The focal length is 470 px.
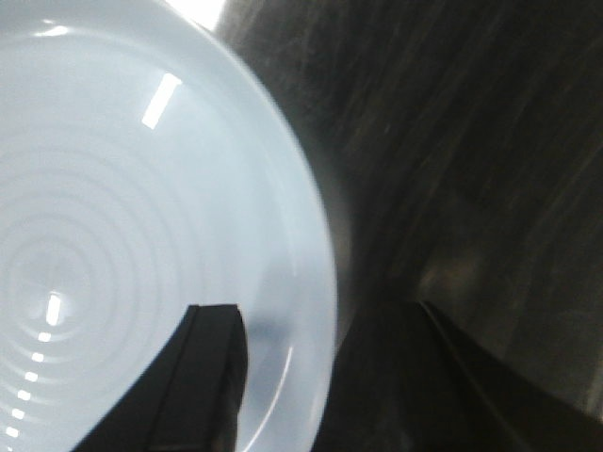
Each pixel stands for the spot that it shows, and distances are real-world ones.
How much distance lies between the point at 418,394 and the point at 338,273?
6.2cm

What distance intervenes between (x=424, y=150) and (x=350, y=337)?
0.193ft

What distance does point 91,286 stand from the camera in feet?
0.49

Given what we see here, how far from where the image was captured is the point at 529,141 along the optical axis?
0.13 metres

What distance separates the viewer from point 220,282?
143mm

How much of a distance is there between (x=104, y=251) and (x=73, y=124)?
0.134 feet

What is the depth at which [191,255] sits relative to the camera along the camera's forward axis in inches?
5.68

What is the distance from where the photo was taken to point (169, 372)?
0.09 meters

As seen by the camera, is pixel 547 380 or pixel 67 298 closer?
pixel 547 380

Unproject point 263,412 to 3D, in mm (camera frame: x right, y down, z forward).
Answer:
(-11, 60, 142)

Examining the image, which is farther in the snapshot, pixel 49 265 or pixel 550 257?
pixel 49 265

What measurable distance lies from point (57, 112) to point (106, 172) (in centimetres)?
2.5

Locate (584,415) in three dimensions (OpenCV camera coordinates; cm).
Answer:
(4.3, 3.1, 7.1)

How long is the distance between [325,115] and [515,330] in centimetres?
8.1

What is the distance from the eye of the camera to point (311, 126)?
0.14 meters

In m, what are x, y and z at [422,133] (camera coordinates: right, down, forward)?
(0.035, -0.022, 0.134)

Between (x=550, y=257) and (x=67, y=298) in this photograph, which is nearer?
(x=550, y=257)

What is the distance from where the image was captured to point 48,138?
0.15 meters

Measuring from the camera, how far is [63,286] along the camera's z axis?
0.495 feet

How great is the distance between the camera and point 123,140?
14.6cm

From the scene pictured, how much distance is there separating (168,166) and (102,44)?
4.2 centimetres
